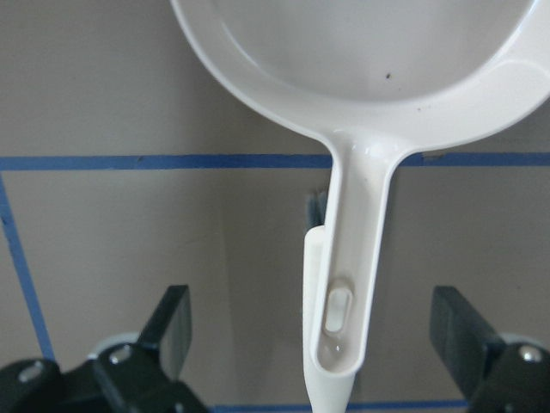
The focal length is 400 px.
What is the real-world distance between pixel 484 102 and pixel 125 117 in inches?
8.70

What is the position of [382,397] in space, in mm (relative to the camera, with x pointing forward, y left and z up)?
(332, -87, -161)

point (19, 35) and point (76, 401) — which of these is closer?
point (76, 401)

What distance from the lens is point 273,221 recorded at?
0.915 feet

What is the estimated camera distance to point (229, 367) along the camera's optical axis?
31.8 cm

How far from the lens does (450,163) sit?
26.9 cm

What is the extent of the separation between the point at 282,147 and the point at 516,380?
0.640 ft

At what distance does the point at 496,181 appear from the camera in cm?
27.4

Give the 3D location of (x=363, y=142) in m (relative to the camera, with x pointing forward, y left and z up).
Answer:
(0.235, -0.050, 0.037)

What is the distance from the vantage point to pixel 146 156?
0.26 m

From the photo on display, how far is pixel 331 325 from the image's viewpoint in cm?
24.6

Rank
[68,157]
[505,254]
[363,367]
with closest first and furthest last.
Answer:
[68,157]
[505,254]
[363,367]

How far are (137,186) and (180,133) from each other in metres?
0.05

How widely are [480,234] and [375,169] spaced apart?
112mm

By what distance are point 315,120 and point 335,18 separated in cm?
6.0

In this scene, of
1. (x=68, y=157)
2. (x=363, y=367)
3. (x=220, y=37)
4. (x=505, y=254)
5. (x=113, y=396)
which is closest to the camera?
(x=113, y=396)

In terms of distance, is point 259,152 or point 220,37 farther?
point 259,152

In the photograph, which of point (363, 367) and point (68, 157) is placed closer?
point (68, 157)

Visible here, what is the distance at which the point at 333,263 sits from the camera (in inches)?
9.33

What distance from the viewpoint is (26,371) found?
95 mm

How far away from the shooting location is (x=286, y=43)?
239 mm

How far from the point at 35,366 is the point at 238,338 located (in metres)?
0.23

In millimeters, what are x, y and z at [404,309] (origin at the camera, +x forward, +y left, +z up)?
(305, -96, -80)
